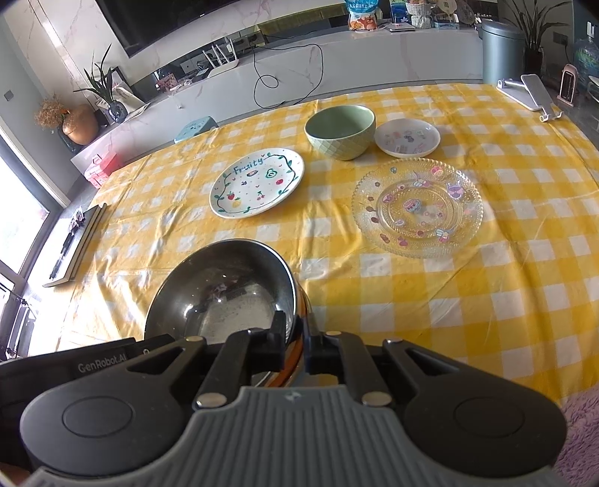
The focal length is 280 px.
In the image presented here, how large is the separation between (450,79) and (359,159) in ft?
4.716

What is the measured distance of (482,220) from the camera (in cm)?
25.9

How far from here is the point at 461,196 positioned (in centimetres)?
27.6

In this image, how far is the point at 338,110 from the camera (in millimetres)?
377

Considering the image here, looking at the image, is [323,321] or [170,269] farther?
[170,269]

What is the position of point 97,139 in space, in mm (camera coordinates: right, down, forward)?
(-1593, -912, 1711)

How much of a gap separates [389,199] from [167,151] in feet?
1.823

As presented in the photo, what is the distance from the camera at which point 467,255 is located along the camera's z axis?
245 millimetres

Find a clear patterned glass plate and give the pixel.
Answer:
[417, 208]

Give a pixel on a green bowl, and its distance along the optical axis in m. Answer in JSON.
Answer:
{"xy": [341, 129], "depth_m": 0.385}

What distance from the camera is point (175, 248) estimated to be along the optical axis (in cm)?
38.6

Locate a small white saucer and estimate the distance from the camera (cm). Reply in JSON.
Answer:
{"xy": [407, 136], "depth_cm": 36.9}

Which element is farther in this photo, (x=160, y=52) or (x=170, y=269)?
(x=160, y=52)

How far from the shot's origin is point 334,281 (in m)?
0.278

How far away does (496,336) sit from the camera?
19.2 cm

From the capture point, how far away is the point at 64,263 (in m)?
0.456

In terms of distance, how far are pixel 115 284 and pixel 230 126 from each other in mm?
408

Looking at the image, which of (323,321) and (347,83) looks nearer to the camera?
(323,321)

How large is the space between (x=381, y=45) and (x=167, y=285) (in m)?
1.559

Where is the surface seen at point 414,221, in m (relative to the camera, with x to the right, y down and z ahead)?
(0.131, -0.034, 0.286)

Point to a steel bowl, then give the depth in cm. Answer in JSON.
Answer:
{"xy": [225, 289], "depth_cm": 20.5}

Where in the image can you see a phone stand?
(528, 93)
